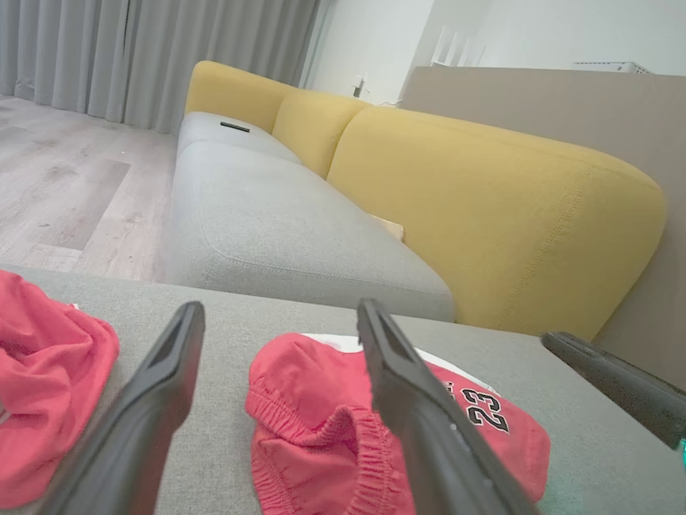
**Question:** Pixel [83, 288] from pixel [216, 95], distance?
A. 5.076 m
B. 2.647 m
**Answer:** B

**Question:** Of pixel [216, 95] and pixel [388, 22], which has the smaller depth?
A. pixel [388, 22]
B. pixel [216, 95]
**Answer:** A

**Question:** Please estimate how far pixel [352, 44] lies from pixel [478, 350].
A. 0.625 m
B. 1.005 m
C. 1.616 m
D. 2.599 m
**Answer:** D

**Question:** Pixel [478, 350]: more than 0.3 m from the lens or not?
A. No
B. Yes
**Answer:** B

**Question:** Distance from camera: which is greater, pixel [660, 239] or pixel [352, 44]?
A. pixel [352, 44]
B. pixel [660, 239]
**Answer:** A

